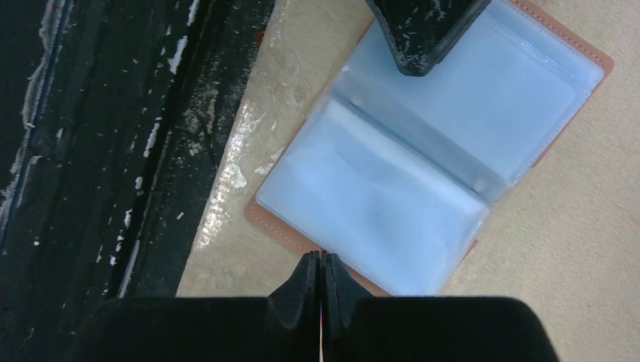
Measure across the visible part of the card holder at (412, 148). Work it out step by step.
Physical size ~ 9.7 cm
Opposite edges: (338, 75), (506, 192)
Size in pixels = sqrt((506 - 338)**2 + (192 - 75)**2) = 205 px
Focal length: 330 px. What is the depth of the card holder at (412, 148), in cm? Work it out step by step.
Distance = focal length * physical size / size in pixels = 330 * 9.7 / 205 = 15.6 cm
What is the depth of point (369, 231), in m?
0.161
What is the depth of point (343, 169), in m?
0.159
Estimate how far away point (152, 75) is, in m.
0.165
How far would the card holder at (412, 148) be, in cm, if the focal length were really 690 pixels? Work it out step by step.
Distance = focal length * physical size / size in pixels = 690 * 9.7 / 205 = 32.6 cm
